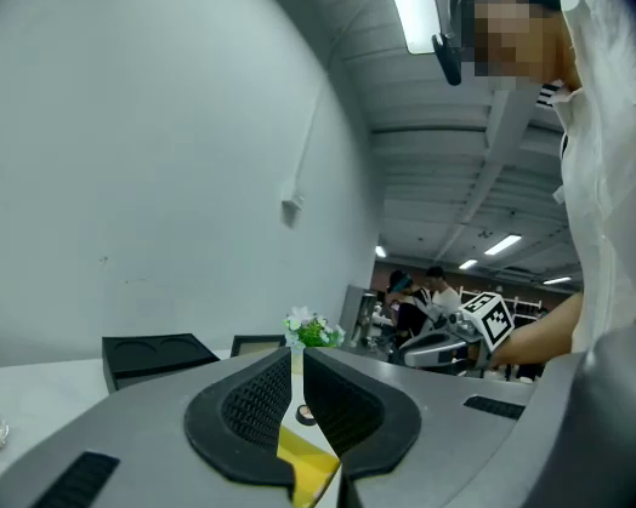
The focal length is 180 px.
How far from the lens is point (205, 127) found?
37.2 cm

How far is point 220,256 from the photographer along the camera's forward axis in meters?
0.483

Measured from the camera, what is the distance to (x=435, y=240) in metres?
3.918

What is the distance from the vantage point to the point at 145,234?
0.297 metres

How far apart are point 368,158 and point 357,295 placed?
128.6cm

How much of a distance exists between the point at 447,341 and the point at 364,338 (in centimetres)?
179.9

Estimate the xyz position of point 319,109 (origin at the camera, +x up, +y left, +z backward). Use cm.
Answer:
(75.9, -2.7, -83.0)

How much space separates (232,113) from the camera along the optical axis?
0.428m

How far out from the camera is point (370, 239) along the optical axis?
210.9 cm

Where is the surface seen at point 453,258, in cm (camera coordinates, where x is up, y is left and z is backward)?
(-11.4, -369.8, -452.4)

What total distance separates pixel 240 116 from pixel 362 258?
165.6cm

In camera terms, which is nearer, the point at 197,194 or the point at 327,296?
the point at 197,194

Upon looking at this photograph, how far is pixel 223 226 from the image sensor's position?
0.481 meters

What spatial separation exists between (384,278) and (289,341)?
179.06 inches

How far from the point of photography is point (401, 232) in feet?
13.075

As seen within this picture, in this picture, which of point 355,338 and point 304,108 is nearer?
point 304,108

